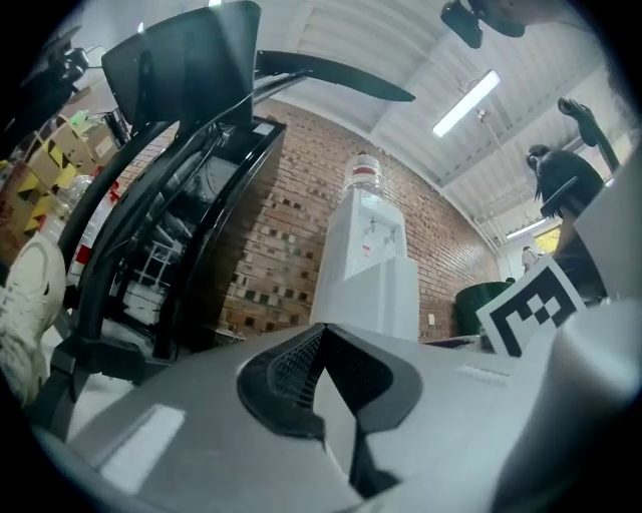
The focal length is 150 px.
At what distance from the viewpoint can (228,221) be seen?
0.397 meters

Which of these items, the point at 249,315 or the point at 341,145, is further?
the point at 341,145

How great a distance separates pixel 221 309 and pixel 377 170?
3.584ft

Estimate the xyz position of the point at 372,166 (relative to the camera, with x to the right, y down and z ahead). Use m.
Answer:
(0.297, -0.519, 0.801)

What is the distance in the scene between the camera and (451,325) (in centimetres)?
117.8

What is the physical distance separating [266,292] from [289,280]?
0.433ft

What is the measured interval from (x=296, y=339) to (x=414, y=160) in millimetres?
2967

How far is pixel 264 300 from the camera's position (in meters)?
0.690

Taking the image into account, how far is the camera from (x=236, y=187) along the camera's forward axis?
378 millimetres

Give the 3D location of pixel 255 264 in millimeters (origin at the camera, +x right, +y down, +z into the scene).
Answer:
(-340, 51, 728)

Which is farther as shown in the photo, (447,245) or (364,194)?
(447,245)

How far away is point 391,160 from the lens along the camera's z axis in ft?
5.652

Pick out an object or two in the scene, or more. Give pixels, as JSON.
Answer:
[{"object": "dispenser", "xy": [366, 272]}]

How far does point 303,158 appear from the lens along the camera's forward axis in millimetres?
1099

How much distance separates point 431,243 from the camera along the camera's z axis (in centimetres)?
142.9

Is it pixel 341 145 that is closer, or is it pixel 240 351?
pixel 240 351

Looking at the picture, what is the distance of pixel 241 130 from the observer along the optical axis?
46.5 centimetres

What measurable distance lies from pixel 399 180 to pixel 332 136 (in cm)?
92.8
